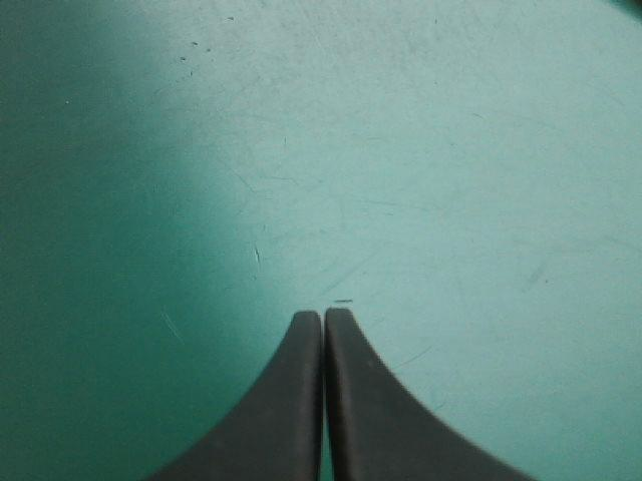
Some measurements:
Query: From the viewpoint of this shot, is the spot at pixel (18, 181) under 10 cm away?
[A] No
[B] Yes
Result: [A] No
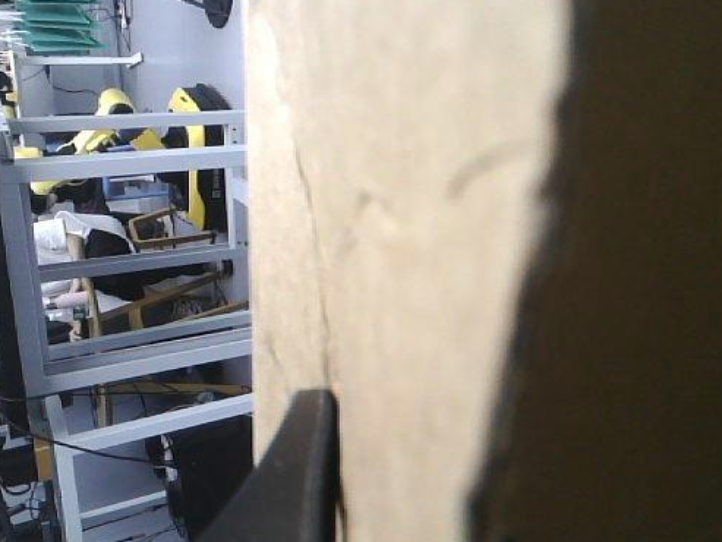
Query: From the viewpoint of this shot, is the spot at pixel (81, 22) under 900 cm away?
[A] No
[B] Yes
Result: [B] Yes
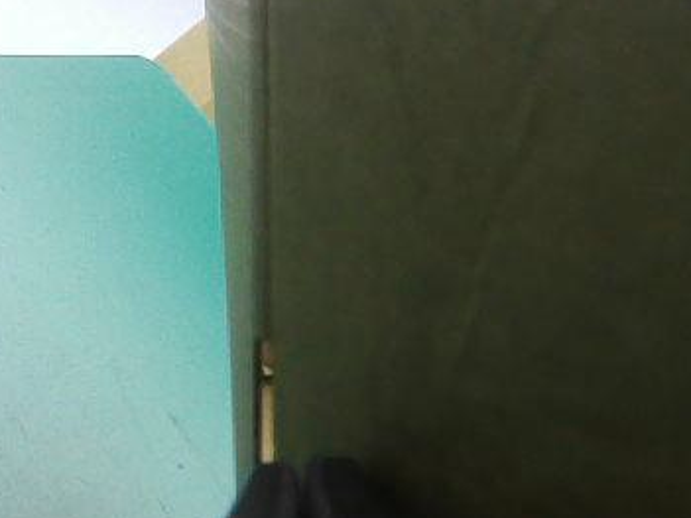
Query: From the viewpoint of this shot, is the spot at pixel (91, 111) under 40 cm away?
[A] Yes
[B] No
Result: [B] No
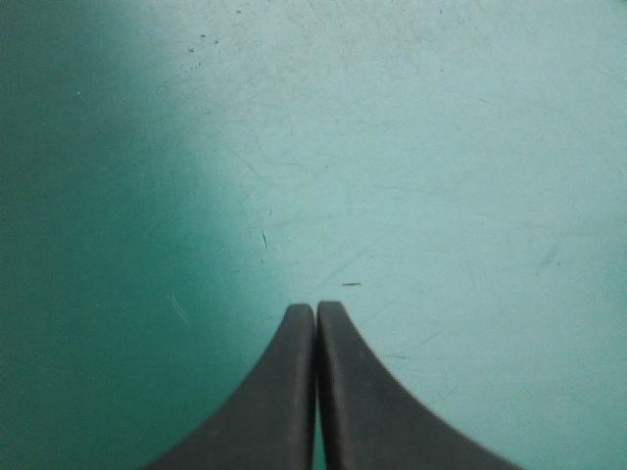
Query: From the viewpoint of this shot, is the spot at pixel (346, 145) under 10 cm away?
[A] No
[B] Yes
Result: [A] No
